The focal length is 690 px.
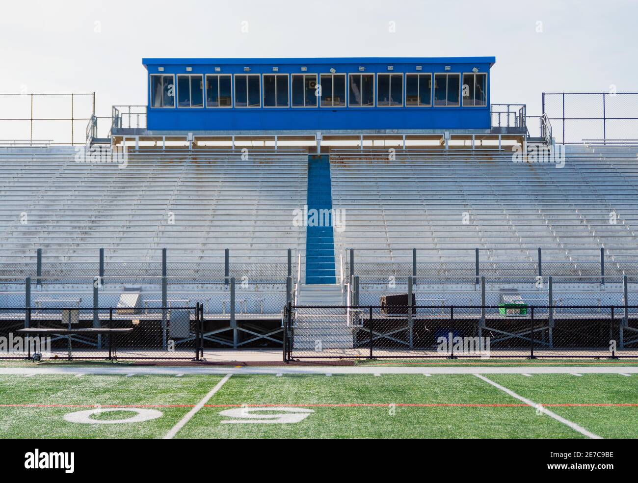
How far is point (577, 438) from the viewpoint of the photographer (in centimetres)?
762

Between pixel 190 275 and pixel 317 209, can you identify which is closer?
pixel 190 275

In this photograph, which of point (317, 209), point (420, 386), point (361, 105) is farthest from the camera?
point (361, 105)

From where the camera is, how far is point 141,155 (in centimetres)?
2895

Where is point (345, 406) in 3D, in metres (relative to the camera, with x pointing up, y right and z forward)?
(-2.23, 0.36, 9.33)

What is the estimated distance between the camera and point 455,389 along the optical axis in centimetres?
1056

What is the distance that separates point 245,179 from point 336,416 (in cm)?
1883

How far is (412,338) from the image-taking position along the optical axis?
16078 millimetres

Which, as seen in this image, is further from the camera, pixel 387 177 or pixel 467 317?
pixel 387 177

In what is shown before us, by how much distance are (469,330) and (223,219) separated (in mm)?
10123

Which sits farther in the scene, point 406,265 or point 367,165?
point 367,165

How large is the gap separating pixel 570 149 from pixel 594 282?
1187 cm

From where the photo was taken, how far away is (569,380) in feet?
37.6

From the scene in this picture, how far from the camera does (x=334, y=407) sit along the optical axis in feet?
30.3

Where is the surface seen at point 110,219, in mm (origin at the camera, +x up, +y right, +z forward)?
(764, -7127, 23625)

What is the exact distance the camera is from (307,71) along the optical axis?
2961cm

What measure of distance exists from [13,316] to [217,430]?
10575 millimetres

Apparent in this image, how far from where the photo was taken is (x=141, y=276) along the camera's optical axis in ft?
56.0

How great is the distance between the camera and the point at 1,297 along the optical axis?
60.5 ft

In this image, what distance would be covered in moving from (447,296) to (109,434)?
12561 millimetres

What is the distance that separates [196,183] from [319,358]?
1403 cm

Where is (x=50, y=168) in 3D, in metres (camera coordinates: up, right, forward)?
(2.95, -10.77, 27.72)
